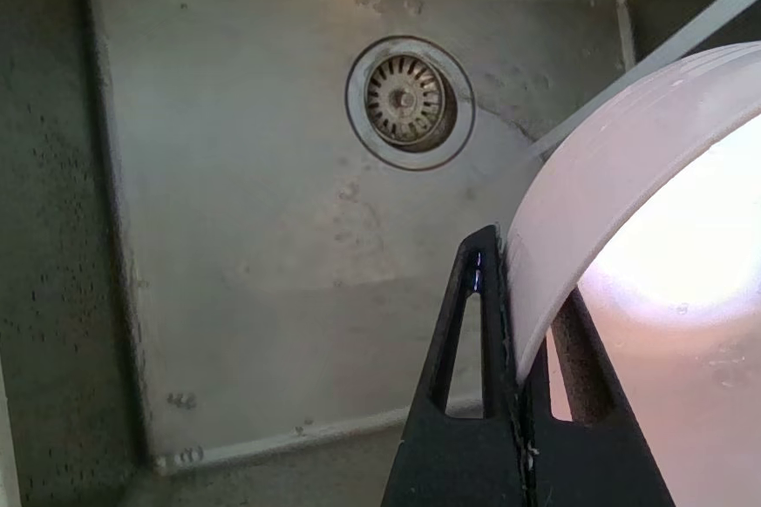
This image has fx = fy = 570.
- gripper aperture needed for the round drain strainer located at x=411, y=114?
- Approx. 117 mm
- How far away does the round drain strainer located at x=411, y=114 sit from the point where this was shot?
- Approx. 506 mm
